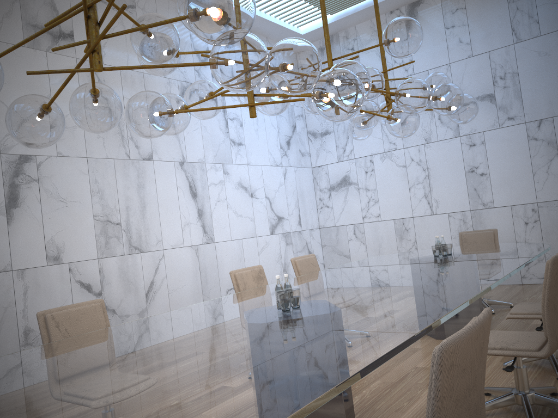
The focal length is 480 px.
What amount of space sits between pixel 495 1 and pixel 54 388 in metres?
8.25

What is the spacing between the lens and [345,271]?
15.9 feet

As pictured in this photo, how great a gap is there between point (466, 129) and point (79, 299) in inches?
252

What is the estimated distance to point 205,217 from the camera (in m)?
7.37

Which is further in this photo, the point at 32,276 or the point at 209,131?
the point at 209,131

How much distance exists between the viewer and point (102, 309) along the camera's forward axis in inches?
139

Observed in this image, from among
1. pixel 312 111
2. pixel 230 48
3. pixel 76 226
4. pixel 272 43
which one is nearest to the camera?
pixel 230 48

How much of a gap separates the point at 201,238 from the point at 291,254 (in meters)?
2.27

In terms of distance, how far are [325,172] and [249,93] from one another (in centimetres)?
681

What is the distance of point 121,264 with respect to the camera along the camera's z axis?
613 centimetres

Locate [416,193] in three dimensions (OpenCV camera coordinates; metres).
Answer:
(2.44, -0.28, 8.58)

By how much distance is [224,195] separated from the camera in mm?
7776

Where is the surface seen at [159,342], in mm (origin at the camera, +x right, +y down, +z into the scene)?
(-613, 689, 2489)

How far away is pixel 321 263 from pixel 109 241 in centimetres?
480

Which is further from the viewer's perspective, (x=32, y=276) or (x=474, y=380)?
(x=32, y=276)

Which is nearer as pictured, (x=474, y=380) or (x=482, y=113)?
(x=474, y=380)

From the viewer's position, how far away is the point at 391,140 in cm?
883

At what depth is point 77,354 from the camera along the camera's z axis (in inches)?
96.3

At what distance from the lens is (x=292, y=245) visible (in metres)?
9.05

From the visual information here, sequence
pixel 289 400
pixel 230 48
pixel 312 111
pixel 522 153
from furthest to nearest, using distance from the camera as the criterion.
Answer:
pixel 522 153, pixel 312 111, pixel 230 48, pixel 289 400

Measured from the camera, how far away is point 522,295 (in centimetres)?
671

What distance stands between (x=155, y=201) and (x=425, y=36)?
5412mm

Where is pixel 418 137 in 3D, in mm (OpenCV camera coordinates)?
(2456, -1255, 8526)
